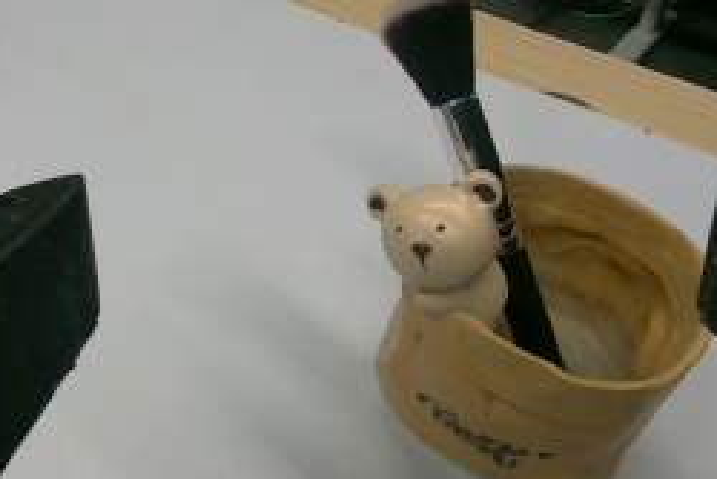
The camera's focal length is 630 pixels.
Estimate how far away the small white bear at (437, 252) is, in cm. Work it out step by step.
True span ≈ 3.2 cm
Edge pixels: (433, 184), (441, 313)
Span in pixels = √((441 − 433)² + (313 − 184)²) = 129 px
Depth = focal length × true span ÷ span in pixels = 630 × 3.2 ÷ 129 = 15.6 cm
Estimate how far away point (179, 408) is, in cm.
21.5
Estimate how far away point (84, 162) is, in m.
0.31
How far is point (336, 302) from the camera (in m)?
0.25
